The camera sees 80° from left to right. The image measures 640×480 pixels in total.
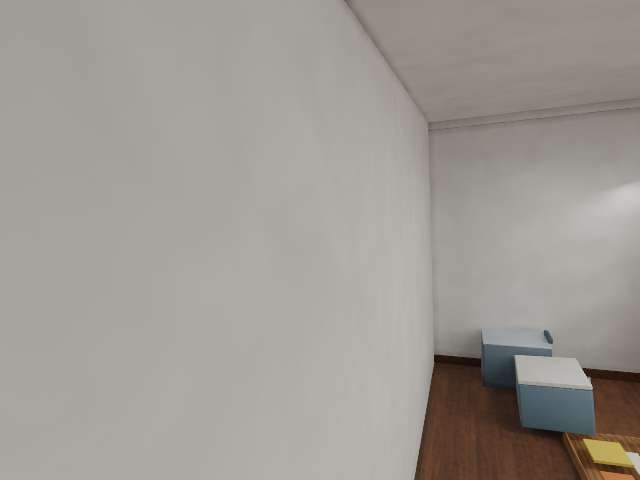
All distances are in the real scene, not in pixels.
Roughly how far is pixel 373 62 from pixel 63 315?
1617mm

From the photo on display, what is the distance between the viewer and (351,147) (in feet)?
4.35

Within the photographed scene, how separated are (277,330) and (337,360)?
1.400 ft

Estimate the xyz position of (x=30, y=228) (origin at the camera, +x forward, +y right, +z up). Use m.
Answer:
(0.346, -0.262, 0.010)

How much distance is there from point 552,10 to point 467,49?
16.51 inches

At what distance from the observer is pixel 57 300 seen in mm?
368

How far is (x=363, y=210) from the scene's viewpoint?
1470mm

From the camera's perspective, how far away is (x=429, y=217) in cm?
410.7

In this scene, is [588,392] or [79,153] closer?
[79,153]

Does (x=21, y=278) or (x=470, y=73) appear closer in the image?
(x=21, y=278)

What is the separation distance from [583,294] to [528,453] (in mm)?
1767

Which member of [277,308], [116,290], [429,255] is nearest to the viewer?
[116,290]

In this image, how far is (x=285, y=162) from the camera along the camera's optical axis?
839 millimetres

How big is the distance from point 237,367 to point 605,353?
4.47 metres

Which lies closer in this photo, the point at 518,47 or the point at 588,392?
the point at 518,47

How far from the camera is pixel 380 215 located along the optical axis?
1.76m

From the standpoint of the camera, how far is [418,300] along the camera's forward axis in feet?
10.14

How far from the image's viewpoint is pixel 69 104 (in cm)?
38.2

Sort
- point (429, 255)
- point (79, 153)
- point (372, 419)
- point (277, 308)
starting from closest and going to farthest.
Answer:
point (79, 153), point (277, 308), point (372, 419), point (429, 255)

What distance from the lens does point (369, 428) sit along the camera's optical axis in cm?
151.7

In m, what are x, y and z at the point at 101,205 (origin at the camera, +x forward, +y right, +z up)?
(0.414, -0.237, 0.037)

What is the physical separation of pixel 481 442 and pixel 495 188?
2.39 metres

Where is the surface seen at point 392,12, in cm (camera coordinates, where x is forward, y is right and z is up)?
(138.0, 26.2, 82.1)
